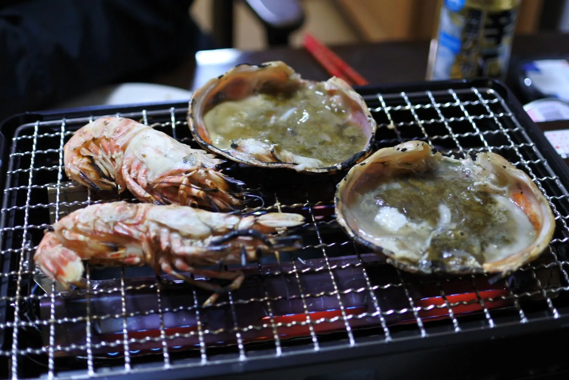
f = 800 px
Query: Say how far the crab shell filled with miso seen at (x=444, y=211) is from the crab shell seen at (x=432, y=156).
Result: 3.4 cm
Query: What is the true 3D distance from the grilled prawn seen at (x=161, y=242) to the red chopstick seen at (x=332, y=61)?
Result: 25.8 cm
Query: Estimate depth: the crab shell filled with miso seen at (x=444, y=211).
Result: 39.3 cm
